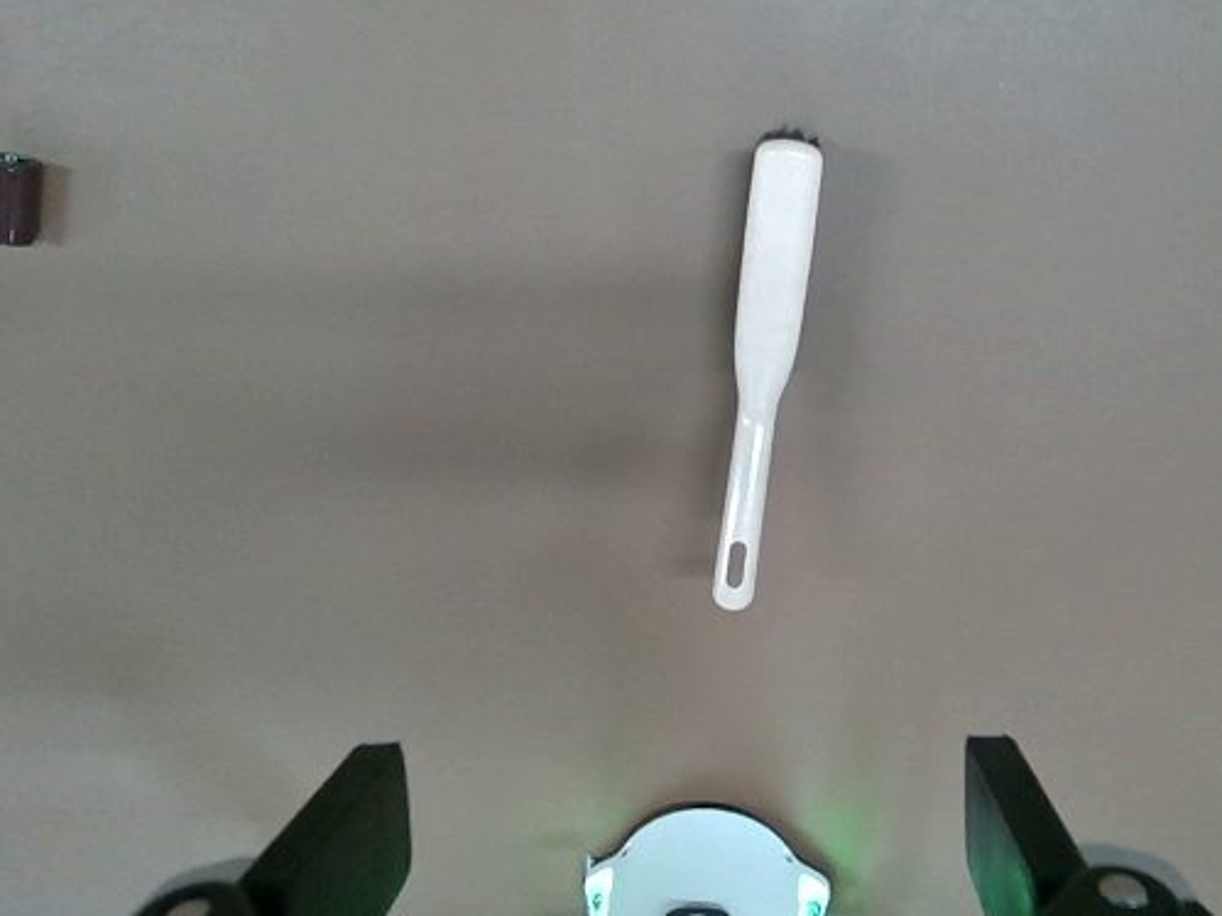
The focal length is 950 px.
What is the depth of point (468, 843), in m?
0.74
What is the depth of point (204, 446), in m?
0.64
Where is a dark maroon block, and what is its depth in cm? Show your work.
Position in the image: (6, 197)
Edges: (9, 155), (9, 246)
Apparent span = 246 - 155 = 91 px
Real span: about 5.7 cm
Distance from the camera = focal length * real span / apparent span = 950 * 5.7 / 91 = 59.5 cm
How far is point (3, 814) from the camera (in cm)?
74.5
